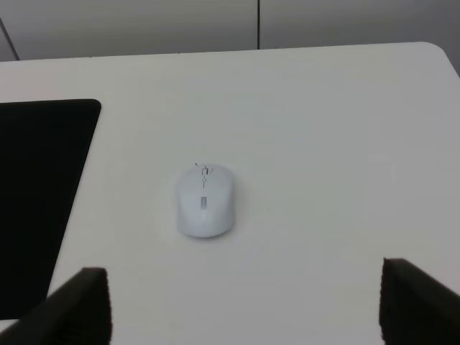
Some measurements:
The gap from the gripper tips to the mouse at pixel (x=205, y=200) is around 31 centimeters.
